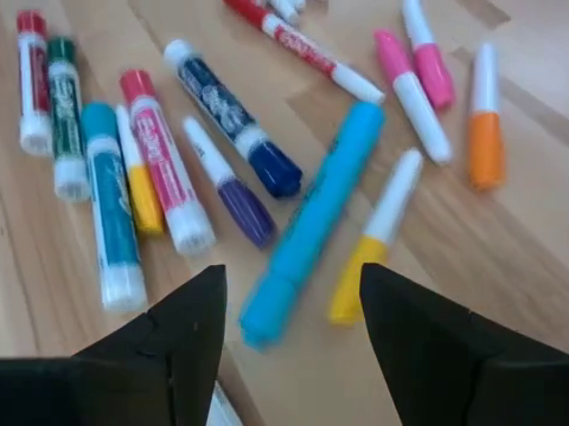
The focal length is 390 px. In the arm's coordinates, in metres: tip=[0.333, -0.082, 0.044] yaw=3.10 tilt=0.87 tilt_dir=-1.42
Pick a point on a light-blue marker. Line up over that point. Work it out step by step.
Light-blue marker: pixel (313, 225)
Where the gripper would land: (317, 326)
Gap right in the image ≈ 0.002 m
Gap up in the image ≈ 0.038 m
Image right, in the arm's axes = (cos(yaw), sin(yaw)) = (cos(3.10), sin(3.10)) = (-0.999, 0.042)
Image up, in the arm's axes = (-sin(yaw), cos(yaw)) = (-0.042, -0.999)
Move = gap right * image right + gap up * image up = 0.002 * (-0.999, 0.042) + 0.038 * (-0.042, -0.999) = (-0.004, -0.038) m
New position = tip + move = (0.333, -0.082) + (-0.004, -0.038) = (0.329, -0.120) m
Distance to move = sqrt((-0.004)^2 + (-0.038)^2) = 0.038 m
Lined up already (within 0.02 m)? 0.038 >= 0.02, so no
